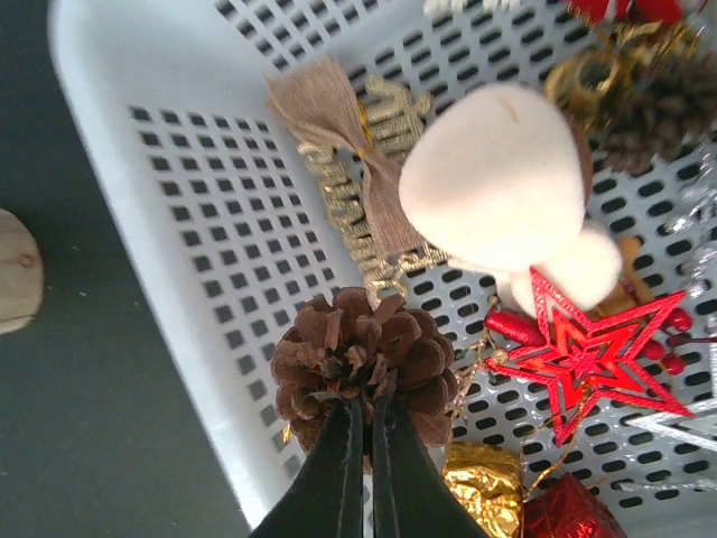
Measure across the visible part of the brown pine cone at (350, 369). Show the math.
True size ≈ 4.1 cm
Endpoints: (272, 373), (450, 364)
Apparent size = √((450 - 272)² + (373 - 364)²) = 178 px
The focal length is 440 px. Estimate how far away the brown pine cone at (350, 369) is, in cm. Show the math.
Depth = focal length · true size / apparent size = 440 · 4.1 / 178 = 10.1 cm
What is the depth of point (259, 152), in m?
0.213
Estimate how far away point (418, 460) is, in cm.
6.5
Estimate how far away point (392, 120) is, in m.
0.216
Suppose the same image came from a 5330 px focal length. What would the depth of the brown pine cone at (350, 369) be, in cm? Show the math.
Depth = focal length · true size / apparent size = 5330 · 4.1 / 178 = 122.8 cm
